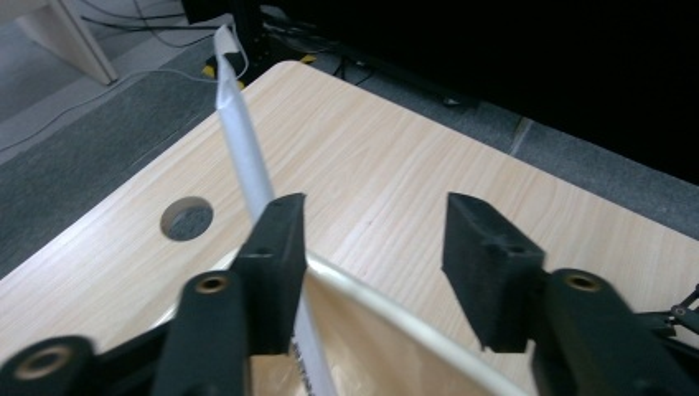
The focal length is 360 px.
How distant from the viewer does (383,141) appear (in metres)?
0.395

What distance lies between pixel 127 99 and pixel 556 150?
1554 mm

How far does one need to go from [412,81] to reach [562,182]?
0.995 m

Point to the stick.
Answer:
[243,149]

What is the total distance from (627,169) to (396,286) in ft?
3.945

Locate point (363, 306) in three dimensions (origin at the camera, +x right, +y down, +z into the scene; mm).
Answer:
(6, 46, 154)

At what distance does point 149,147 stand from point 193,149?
988mm

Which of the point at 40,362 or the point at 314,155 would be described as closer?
the point at 40,362

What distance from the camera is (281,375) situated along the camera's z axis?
0.252m

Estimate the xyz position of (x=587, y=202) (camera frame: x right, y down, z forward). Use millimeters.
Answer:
(236, 4, 352)

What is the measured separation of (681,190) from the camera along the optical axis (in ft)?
3.587

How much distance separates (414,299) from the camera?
29.9cm

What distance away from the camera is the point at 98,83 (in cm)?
140.2

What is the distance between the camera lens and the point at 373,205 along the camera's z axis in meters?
0.350

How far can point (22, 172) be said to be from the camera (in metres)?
1.160

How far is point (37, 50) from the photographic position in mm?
1511

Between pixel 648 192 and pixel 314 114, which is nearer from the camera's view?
pixel 314 114

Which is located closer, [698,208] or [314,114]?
[314,114]
